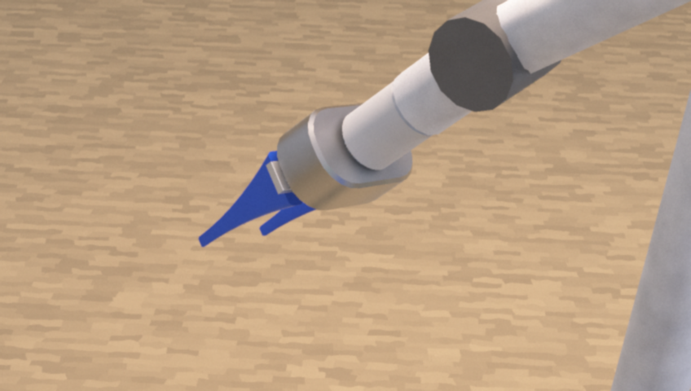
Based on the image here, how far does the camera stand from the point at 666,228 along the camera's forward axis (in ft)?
2.75

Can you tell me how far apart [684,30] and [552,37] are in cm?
112.4

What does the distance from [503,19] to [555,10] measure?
0.139ft

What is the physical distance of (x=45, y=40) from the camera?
1.82m

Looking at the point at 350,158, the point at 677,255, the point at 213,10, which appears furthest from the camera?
the point at 213,10

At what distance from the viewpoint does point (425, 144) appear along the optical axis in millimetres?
1641

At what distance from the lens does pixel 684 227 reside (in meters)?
0.83

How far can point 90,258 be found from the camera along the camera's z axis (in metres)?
1.42

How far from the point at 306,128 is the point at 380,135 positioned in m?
0.05

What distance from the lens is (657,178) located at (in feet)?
5.24

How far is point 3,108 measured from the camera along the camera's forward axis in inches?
65.74

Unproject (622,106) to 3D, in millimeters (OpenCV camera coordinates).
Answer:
(313, -101, 1739)

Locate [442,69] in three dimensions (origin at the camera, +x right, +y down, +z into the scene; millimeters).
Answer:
(57, -74, 908)

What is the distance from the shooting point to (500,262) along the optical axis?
1446mm

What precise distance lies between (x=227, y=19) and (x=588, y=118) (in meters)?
0.48

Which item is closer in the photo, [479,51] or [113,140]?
[479,51]

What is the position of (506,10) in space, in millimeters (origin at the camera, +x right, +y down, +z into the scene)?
(92, -106, 881)

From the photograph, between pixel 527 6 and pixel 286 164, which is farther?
pixel 286 164

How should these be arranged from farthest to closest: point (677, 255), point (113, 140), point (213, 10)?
point (213, 10) → point (113, 140) → point (677, 255)

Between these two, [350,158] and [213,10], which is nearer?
[350,158]

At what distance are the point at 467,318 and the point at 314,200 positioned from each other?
41.9 centimetres

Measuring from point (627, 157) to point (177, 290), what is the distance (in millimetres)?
532

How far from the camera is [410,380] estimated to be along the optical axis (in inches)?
50.51
